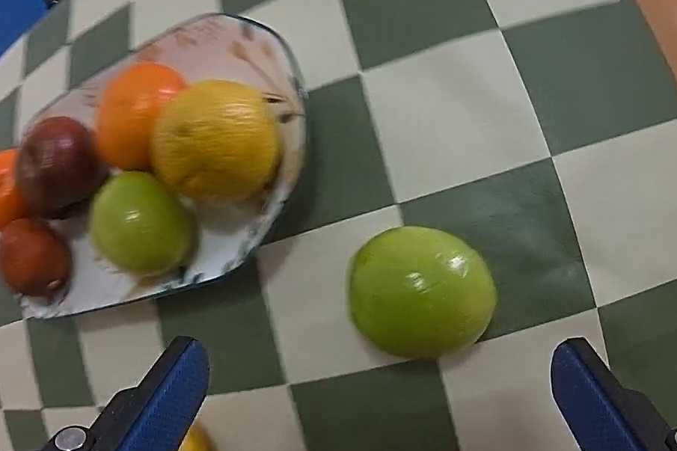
I'm trying to figure out the layout here. Is the green fruit at (420, 289) on the left or the right of the dimpled yellow citrus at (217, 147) in the photo?
=> right
The green fruit at (420, 289): which way does the oval floral-patterned ceramic plate at (217, 45) have to move to get there, right or left?
=> right
Quick one: the green fruit at (420, 289) wider than 40 millimeters? Yes or no?
=> yes
Depth from the camera, the green fruit at (420, 289) as reference: is the oval floral-patterned ceramic plate at (217, 45) closer or farther?
=> farther
I need the image direction: is the dimpled yellow citrus up or down from the oval floral-patterned ceramic plate at (217, 45) in this shot?
=> down
To place the oval floral-patterned ceramic plate at (217, 45) at the green fruit at (420, 289), would a person move it down or up in the picture?
=> down
